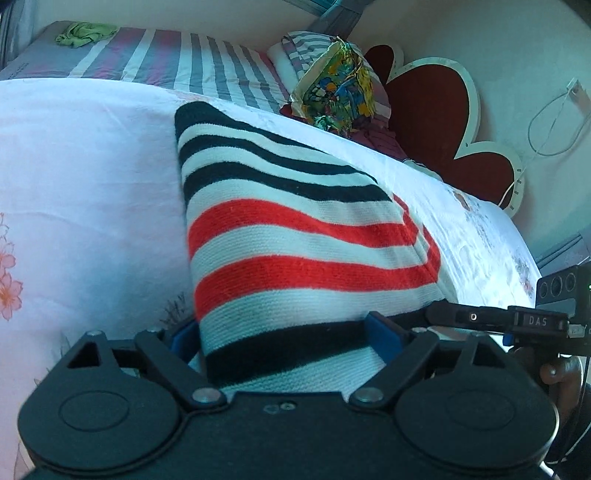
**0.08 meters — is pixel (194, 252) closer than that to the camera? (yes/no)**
no

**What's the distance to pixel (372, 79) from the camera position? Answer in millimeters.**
1091 millimeters

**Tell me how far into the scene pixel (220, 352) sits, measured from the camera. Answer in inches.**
3.8 inches

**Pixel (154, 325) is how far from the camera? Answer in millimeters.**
126 millimeters

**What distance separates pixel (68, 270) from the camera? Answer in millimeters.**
112 millimeters

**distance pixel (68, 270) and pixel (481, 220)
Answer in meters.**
0.780 meters

